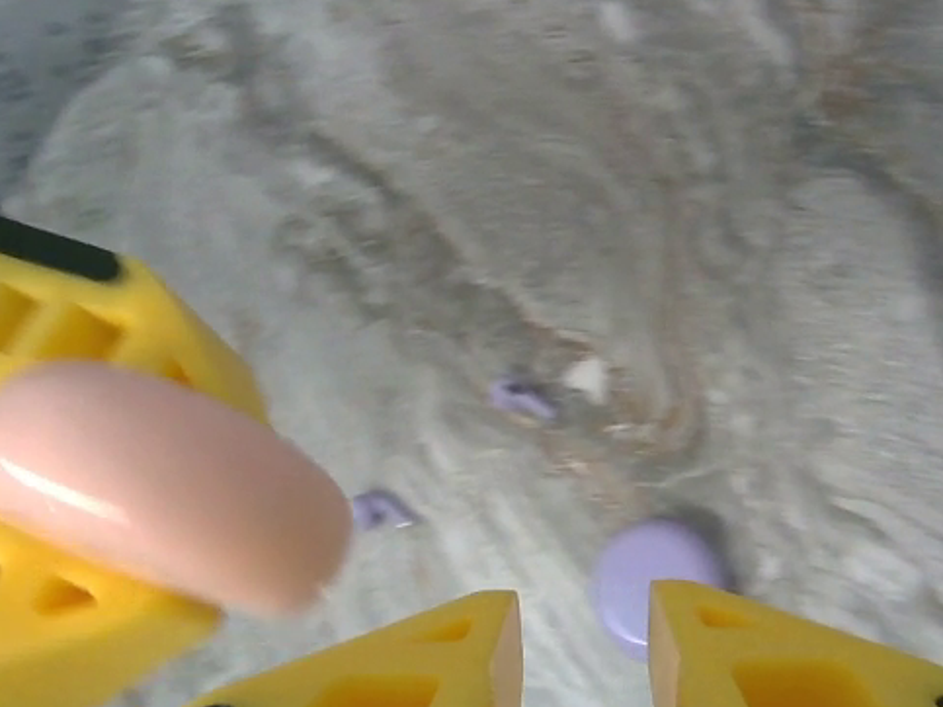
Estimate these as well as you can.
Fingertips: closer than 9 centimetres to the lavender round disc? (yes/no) no
